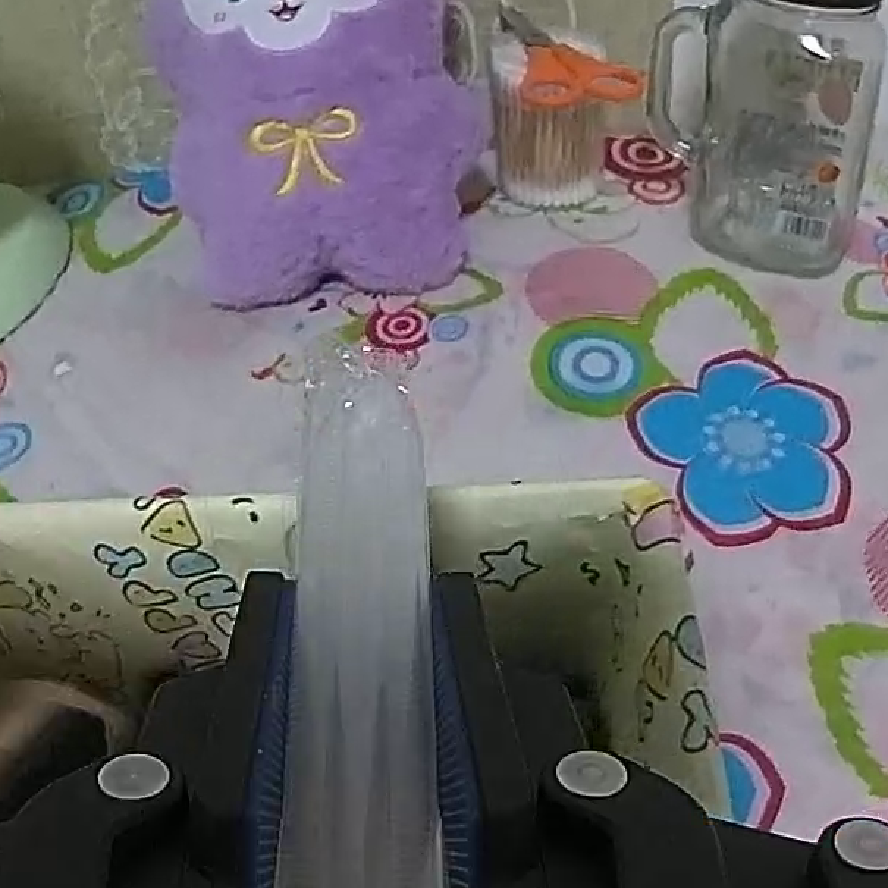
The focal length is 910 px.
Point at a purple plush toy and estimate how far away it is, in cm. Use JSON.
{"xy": [326, 140], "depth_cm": 35.8}
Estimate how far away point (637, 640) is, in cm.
16.5
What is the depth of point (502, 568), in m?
0.19
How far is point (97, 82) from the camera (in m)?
0.48
